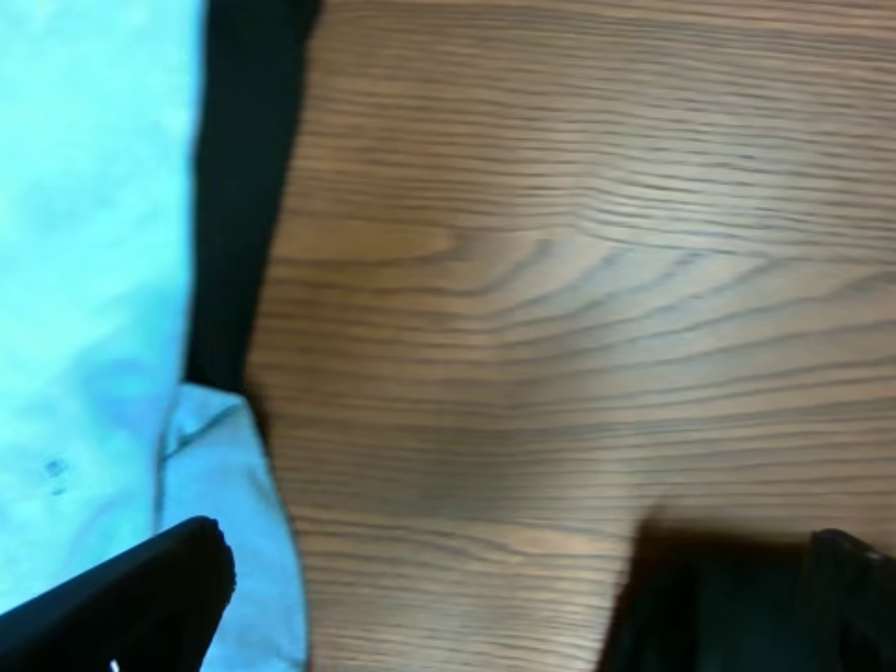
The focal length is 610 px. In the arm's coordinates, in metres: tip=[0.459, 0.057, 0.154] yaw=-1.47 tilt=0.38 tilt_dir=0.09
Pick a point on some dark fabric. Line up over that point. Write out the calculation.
Dark fabric: at (260, 28)
Going straight down, the gripper lands at: (512, 387)
Offset right in the picture ≈ -0.095 m
Offset up in the picture ≈ 0.135 m
Picture right, in the arm's axes = (cos(yaw), sin(yaw)) = (cos(-1.47), sin(-1.47)) = (0.101, -0.995)
Picture up, in the arm's axes = (-sin(yaw), cos(yaw)) = (0.995, 0.101)
Move = offset right · picture right + offset up · picture up = -0.095 · (0.101, -0.995) + 0.135 · (0.995, 0.101) = (0.125, 0.108) m
New position = tip + move = (0.459, 0.057) + (0.125, 0.108) = (0.584, 0.165) m
Distance to move = √(0.125² + 0.108²) = 0.165 m
Lined up before moving (within 0.02 m)? 0.165 ≥ 0.02, so no
